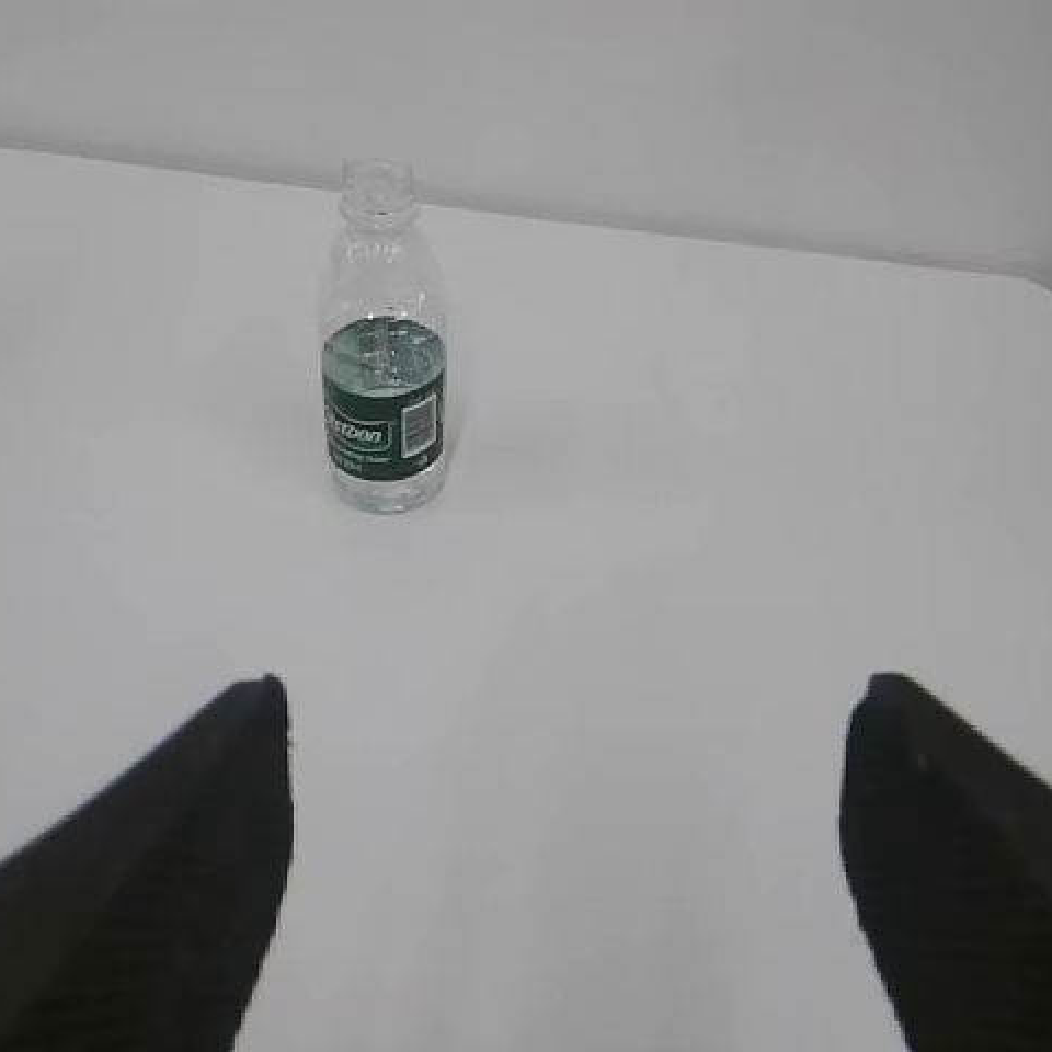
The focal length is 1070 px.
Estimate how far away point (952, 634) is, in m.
0.512
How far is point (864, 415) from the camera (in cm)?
63.2
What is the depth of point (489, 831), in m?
0.419
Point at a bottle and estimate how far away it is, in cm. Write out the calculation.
Pixel: (380, 307)
Endpoints: (321, 336), (443, 336)
Size in the image = 443 - 321 = 122 px
Actual size ~ 5.4 cm
Depth = focal length * actual size / size in the image = 1070 * 5.4 / 122 = 47.4 cm
